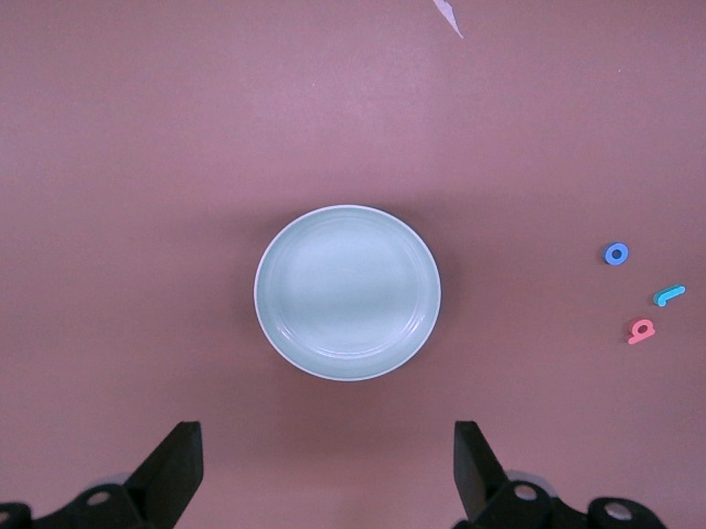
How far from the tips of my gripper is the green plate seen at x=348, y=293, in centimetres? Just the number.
31.2
